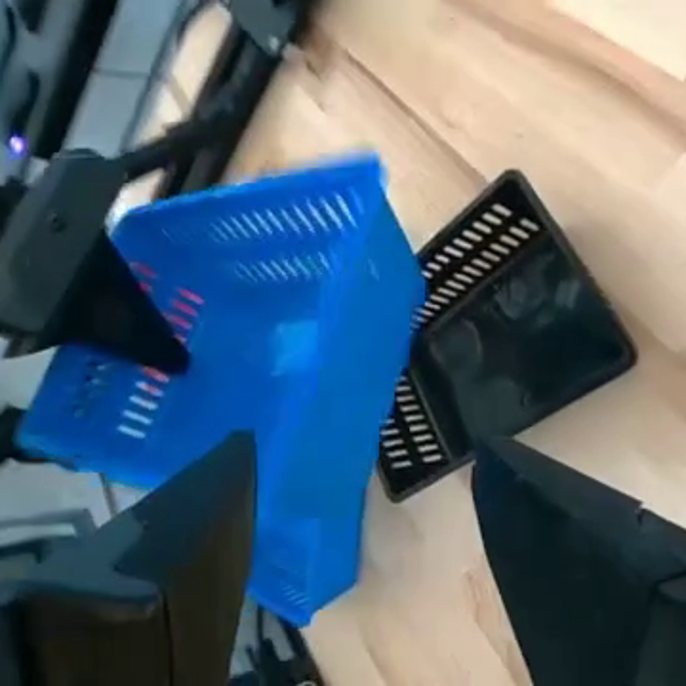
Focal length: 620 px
<question>What is the projected distance from the fingertips to the black basket at (x=509, y=343) along the approach direction?</question>
<answer>9.4 in</answer>
<question>How far ahead of the fingertips is the held basket at (x=281, y=363), measured along the gripper's pointing direction?</question>
<answer>7.3 in</answer>
<question>Sideways distance, fingertips to the held basket at (x=281, y=363)?</question>
<answer>left 1.1 in</answer>
<question>Tell me the sideways offset of the black basket at (x=509, y=343) relative to the end effector.</question>
<answer>right 4.0 in</answer>
